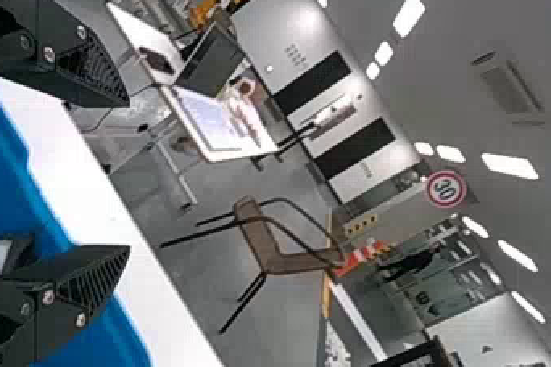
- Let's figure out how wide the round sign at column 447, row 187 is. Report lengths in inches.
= 17.9
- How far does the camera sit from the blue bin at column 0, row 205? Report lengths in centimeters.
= 27.2
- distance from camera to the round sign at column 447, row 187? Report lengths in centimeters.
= 428.2
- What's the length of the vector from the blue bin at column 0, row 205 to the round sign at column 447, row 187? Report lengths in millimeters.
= 4810
